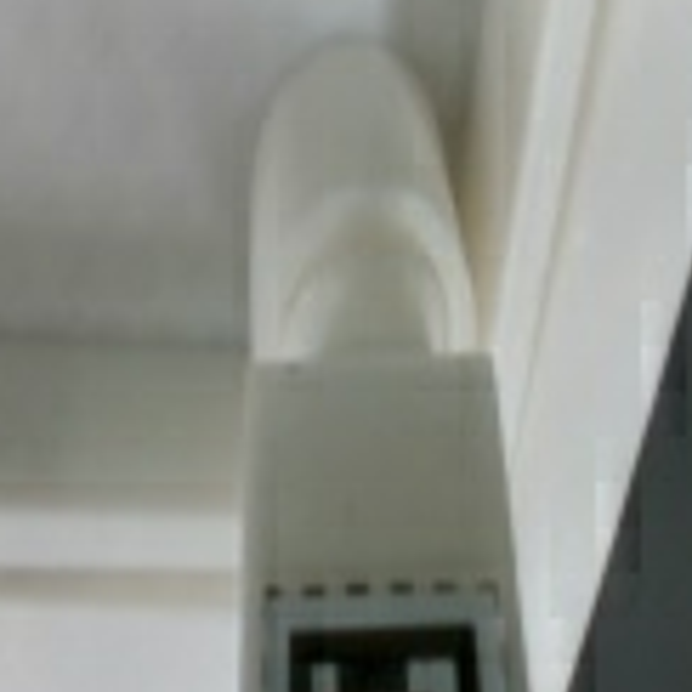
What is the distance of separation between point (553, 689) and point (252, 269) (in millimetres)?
74

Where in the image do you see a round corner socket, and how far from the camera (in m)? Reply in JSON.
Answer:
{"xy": [360, 190], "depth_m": 0.113}

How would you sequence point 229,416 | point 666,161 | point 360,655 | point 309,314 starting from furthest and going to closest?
point 229,416 > point 666,161 > point 309,314 > point 360,655

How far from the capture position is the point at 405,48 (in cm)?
14.7

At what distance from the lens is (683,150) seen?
130 mm

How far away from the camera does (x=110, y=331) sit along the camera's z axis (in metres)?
0.158

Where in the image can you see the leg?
[394,655]

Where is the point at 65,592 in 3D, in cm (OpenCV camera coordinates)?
(-4.5, 2.2, 14.3)

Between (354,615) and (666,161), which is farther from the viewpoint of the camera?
(666,161)

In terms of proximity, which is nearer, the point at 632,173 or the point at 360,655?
the point at 360,655

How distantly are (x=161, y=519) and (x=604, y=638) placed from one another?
11.2 cm

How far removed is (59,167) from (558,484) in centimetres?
8.8

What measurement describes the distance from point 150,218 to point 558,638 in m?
0.085

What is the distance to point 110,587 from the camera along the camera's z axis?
0.144 meters

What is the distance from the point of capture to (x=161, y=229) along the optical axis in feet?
0.502

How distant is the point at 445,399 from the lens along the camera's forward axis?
8.9 cm

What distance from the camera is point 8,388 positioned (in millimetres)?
148

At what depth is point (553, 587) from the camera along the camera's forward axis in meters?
0.159

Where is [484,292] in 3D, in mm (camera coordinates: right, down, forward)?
(22, -5, 142)
